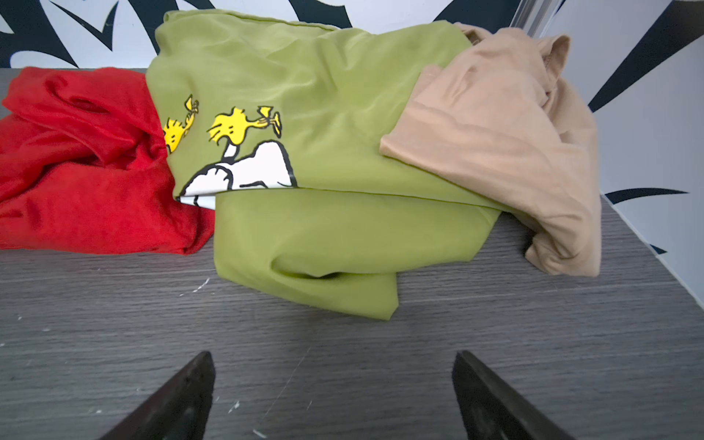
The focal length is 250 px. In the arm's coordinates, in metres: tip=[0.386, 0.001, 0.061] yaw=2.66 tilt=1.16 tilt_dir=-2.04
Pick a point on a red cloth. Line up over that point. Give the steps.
Red cloth: at (86, 180)
Spot straight below the gripper: (336, 385)
Gap right in the image ≈ -0.155 m
Gap up in the image ≈ 0.097 m
Image right, in the arm's axes = (cos(yaw), sin(yaw)) = (cos(2.66), sin(2.66)) = (-0.886, 0.463)
Image up, in the arm's axes = (-sin(yaw), cos(yaw)) = (-0.463, -0.886)
Move = gap right * image right + gap up * image up = -0.155 * (-0.886, 0.463) + 0.097 * (-0.463, -0.886) = (0.092, -0.158) m
Target = tip + move = (0.386, 0.001) + (0.092, -0.158) = (0.478, -0.157) m
Length of the move = sqrt(0.092^2 + (-0.158)^2) = 0.183 m
Lined up before moving (within 0.02 m)? 0.183 >= 0.02, so no
